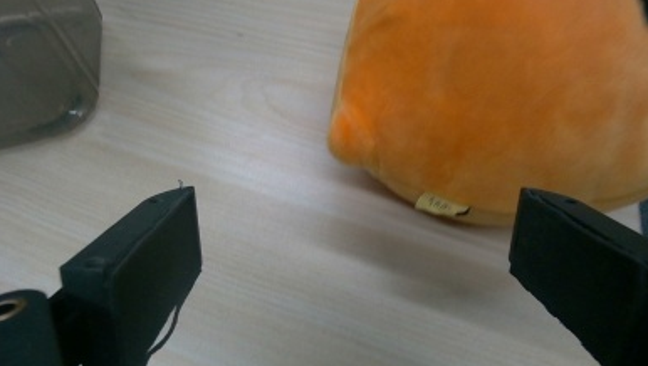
**Question:** Tell me: the surface at (385, 361) or the surface at (329, 67), which is nearer the camera?
**Answer:** From the camera's viewpoint, the closer of the surface at (385, 361) and the surface at (329, 67) is the surface at (385, 361).

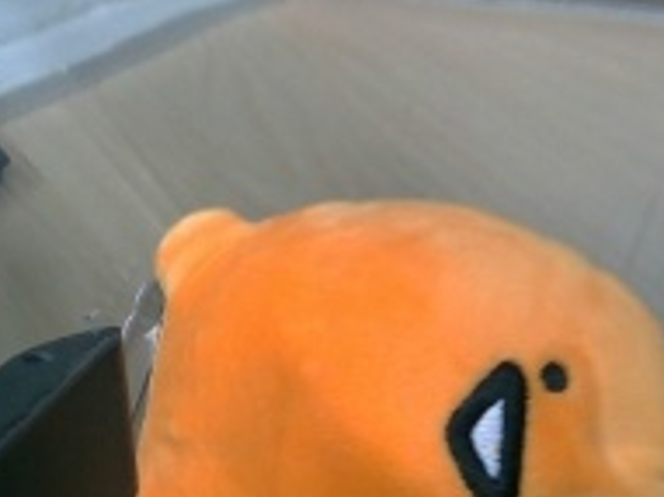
**Question:** Tell me: the surface at (530, 453) or the surface at (603, 203), which is nearer the camera?
**Answer:** From the camera's viewpoint, the closer of the surface at (530, 453) and the surface at (603, 203) is the surface at (530, 453).

